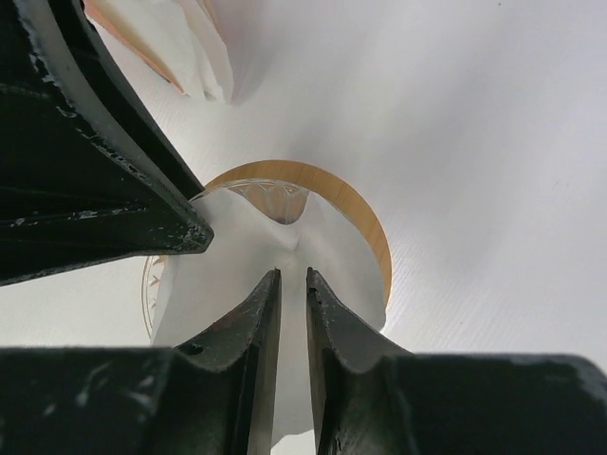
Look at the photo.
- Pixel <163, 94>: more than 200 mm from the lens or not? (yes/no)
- Yes
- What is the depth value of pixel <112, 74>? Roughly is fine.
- Approximately 11 cm.
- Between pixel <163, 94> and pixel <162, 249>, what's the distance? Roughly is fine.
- Estimated: 24 cm.
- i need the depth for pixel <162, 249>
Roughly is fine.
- I'd estimate 14 cm.
